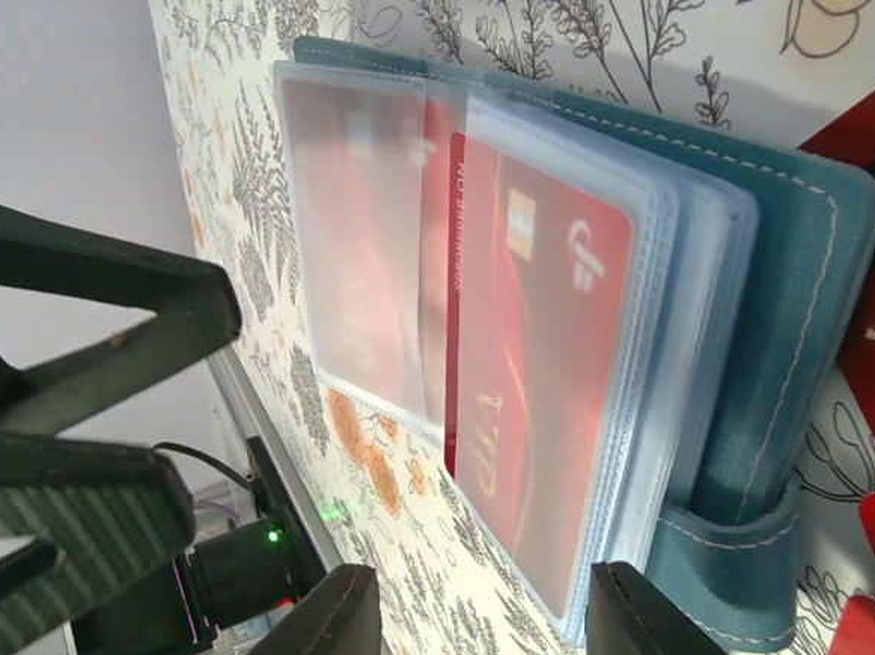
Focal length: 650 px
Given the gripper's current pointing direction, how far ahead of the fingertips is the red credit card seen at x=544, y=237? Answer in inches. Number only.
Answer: 1.2
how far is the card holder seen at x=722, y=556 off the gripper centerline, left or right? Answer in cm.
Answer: 3.2 to the right
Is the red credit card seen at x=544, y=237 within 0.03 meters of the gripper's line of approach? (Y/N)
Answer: N.
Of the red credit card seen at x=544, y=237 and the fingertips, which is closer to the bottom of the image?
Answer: The fingertips.
